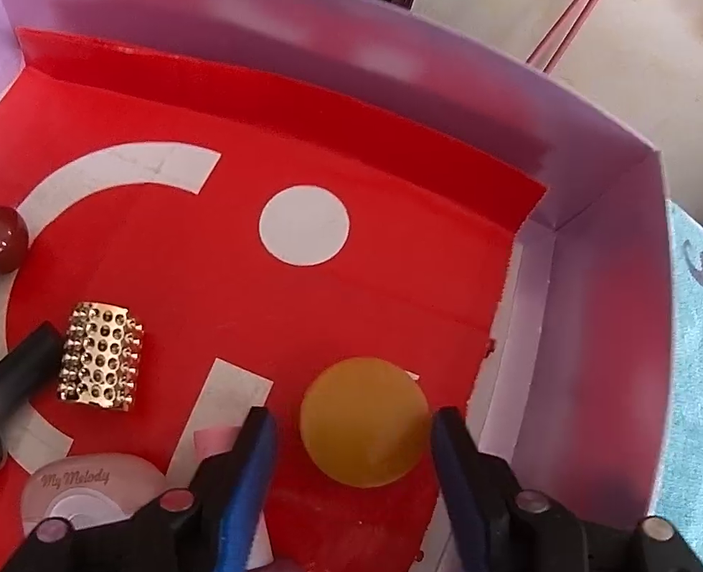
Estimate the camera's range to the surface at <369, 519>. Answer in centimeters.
12.1 centimeters.
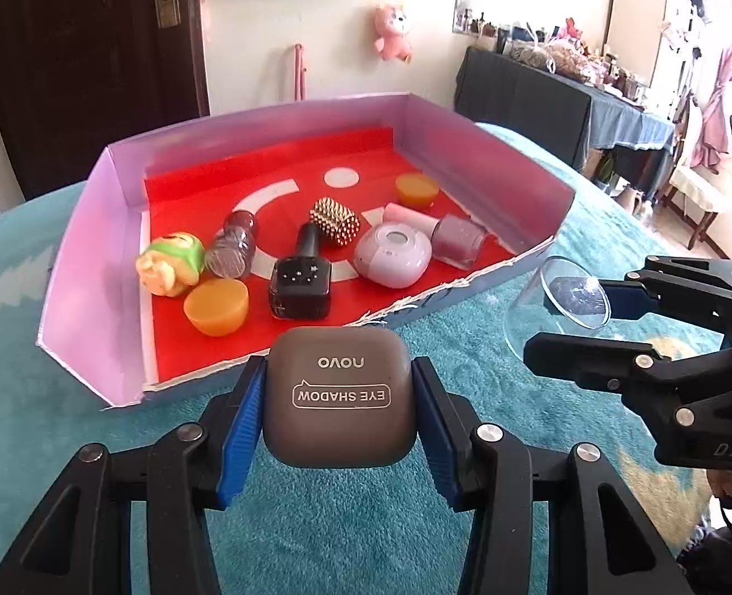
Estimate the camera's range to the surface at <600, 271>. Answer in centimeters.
24.7 centimeters.
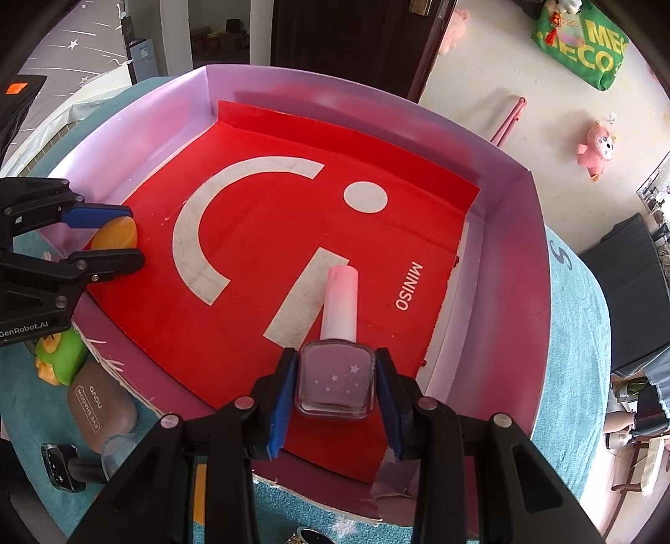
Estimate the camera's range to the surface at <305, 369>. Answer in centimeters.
10.6 centimeters.
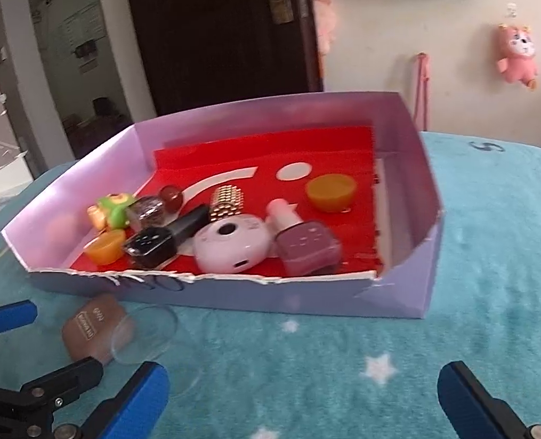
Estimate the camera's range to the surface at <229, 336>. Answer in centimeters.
16.6 centimeters.
